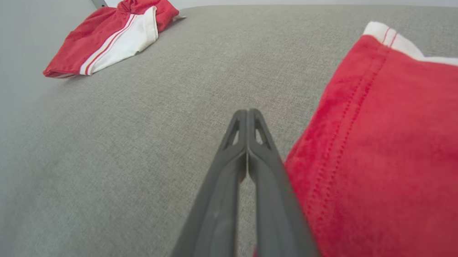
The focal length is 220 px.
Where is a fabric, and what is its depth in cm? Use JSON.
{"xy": [120, 29], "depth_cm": 41.3}
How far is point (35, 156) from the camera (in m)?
0.249
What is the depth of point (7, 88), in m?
0.740
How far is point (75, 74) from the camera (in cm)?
36.9
